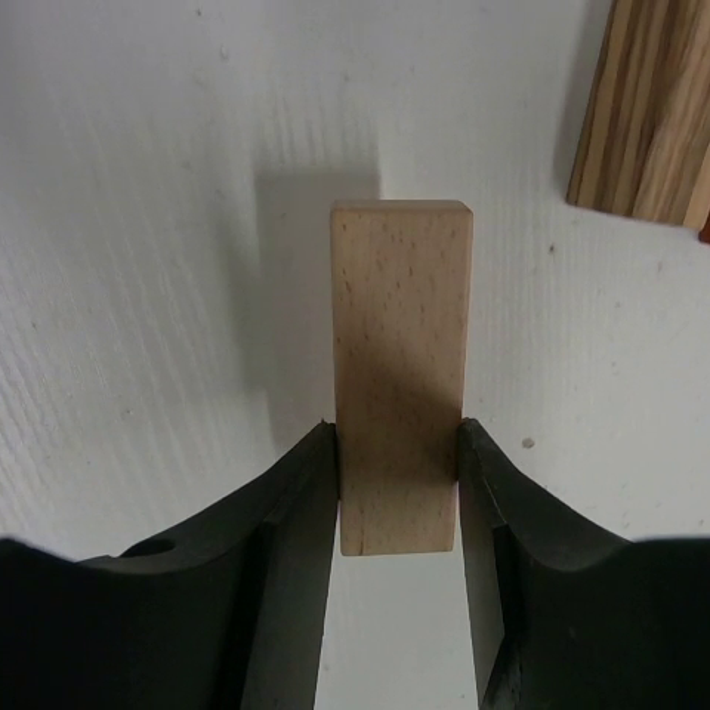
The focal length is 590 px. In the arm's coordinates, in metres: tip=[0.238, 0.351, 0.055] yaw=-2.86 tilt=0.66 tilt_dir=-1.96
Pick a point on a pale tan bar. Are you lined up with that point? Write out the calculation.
Pale tan bar: pixel (400, 357)
Spot straight below the gripper: (399, 434)
Offset right in the image: about -0.004 m
Offset up in the image: about 0.025 m
Image right, in the arm's axes = (cos(yaw), sin(yaw)) = (cos(-2.86), sin(-2.86)) = (-0.961, -0.278)
Image up, in the arm's axes = (-sin(yaw), cos(yaw)) = (0.278, -0.961)
Move = offset right * image right + offset up * image up = -0.004 * (-0.961, -0.278) + 0.025 * (0.278, -0.961) = (0.011, -0.023) m
Goal = tip + move = (0.238, 0.351) + (0.011, -0.023) = (0.249, 0.328) m
Distance to move = sqrt(0.011^2 + (-0.023)^2) = 0.025 m
Lined up (within 0.02 m)? 0.025 >= 0.02, so no
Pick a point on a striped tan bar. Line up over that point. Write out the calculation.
Striped tan bar: pixel (664, 104)
Spot straight below the gripper: (399, 434)
Offset right in the image: about 0.074 m
Offset up in the image: about 0.077 m
Image right, in the arm's axes = (cos(yaw), sin(yaw)) = (cos(-2.86), sin(-2.86)) = (-0.961, -0.278)
Image up, in the arm's axes = (-sin(yaw), cos(yaw)) = (0.278, -0.961)
Move = offset right * image right + offset up * image up = 0.074 * (-0.961, -0.278) + 0.077 * (0.278, -0.961) = (-0.050, -0.095) m
Goal = tip + move = (0.238, 0.351) + (-0.050, -0.095) = (0.188, 0.256) m
Distance to move = sqrt((-0.050)^2 + (-0.095)^2) = 0.107 m
Lined up before the move (within 0.02 m)? 0.107 >= 0.02, so no
